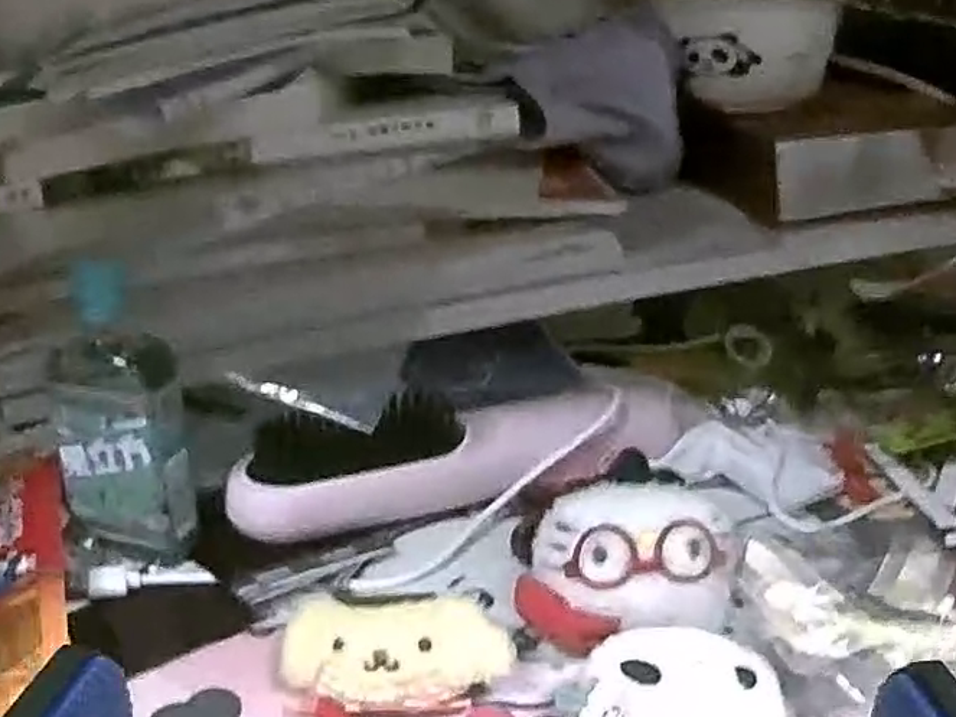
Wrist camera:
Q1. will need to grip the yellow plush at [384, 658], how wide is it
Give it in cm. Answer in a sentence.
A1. Width-wise, the yellow plush at [384, 658] comes in at 3.3 cm.

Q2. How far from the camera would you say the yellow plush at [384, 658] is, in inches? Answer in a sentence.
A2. The distance from the camera to the yellow plush at [384, 658] is 9.7 in.

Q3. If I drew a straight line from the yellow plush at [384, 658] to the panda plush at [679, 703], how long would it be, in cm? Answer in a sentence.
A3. The distance separating the yellow plush at [384, 658] and the panda plush at [679, 703] is roughly 8.4 cm.

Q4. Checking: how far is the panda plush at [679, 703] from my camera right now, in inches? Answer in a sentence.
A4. The panda plush at [679, 703] sits 8.8 in from the camera.

